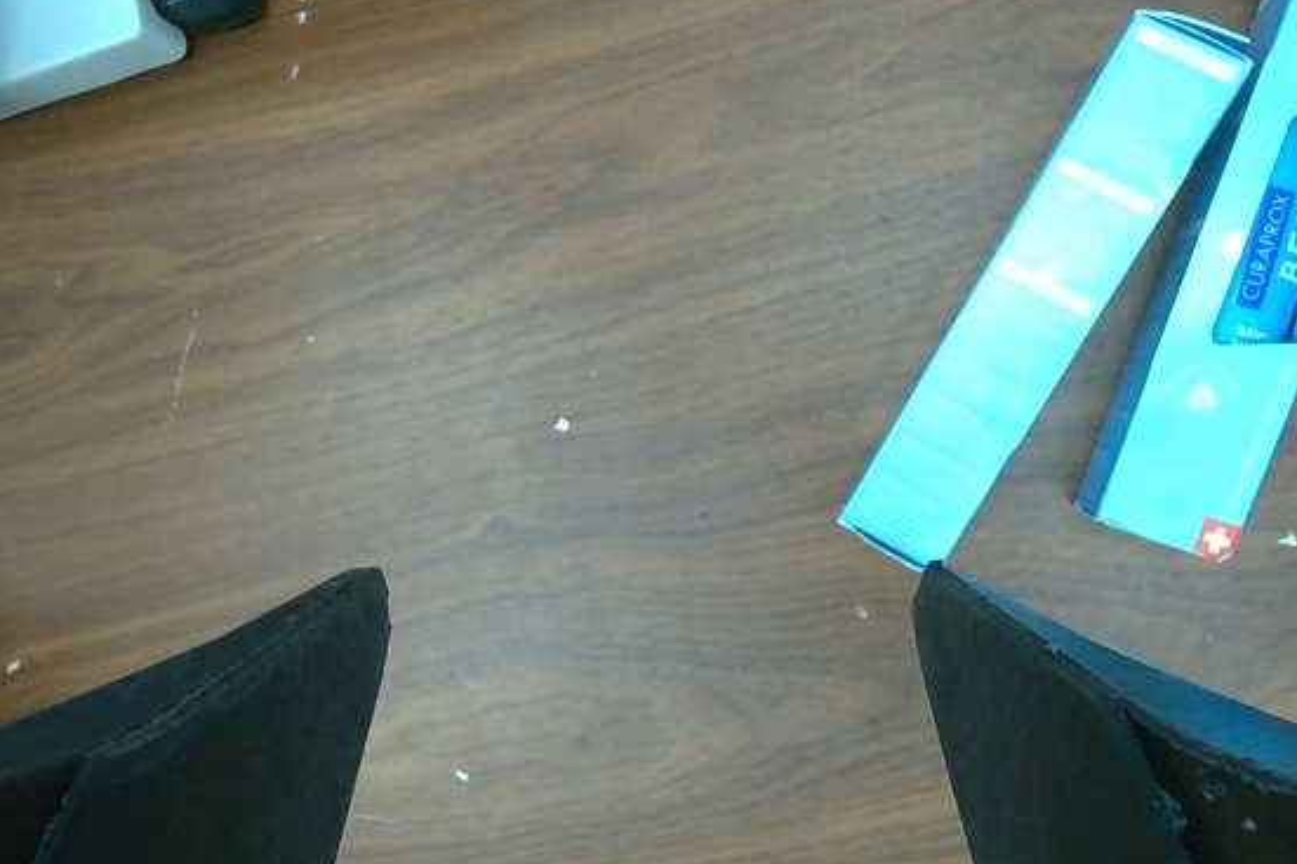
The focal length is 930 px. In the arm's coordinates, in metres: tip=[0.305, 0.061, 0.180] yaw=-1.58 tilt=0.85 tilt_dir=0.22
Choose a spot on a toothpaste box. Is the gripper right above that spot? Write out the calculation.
Toothpaste box: pixel (1220, 354)
Spot straight below the gripper: (777, 500)
Offset right in the image ≈ 0.123 m
Offset up in the image ≈ 0.044 m
Image right, in the arm's axes = (cos(yaw), sin(yaw)) = (cos(-1.58), sin(-1.58)) = (-0.009, -1.000)
Image up, in the arm's axes = (-sin(yaw), cos(yaw)) = (1.000, -0.009)
Move = offset right × image right + offset up × image up = 0.123 × (-0.009, -1.000) + 0.044 × (1.000, -0.009) = (0.043, -0.123) m
New position = tip + move = (0.305, 0.061) + (0.043, -0.123) = (0.348, -0.062) m
Distance to move = √(0.043² + (-0.123)²) = 0.130 m
Lined up (within 0.02 m)? 0.130 ≥ 0.02, so no
